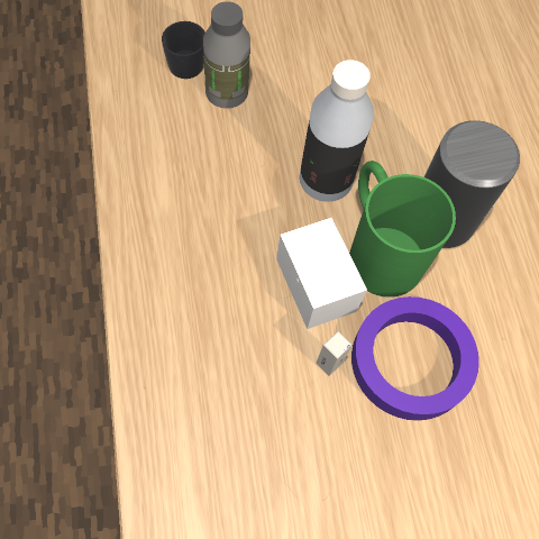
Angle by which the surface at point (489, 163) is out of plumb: 90 degrees
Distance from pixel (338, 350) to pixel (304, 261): 3.4 in
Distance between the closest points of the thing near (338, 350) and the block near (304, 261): 1.0 in
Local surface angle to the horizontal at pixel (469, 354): 0 degrees
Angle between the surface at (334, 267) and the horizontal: 0 degrees
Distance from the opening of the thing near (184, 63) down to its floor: 1.5 in
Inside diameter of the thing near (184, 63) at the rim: 1.7 in
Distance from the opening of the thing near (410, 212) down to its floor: 3.6 in
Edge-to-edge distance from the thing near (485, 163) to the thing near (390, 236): 0.2 in
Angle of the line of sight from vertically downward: 24 degrees
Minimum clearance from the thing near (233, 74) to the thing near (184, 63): 0.4 in
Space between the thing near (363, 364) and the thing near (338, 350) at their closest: 0.3 in
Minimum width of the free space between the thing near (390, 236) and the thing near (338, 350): 2.7 in
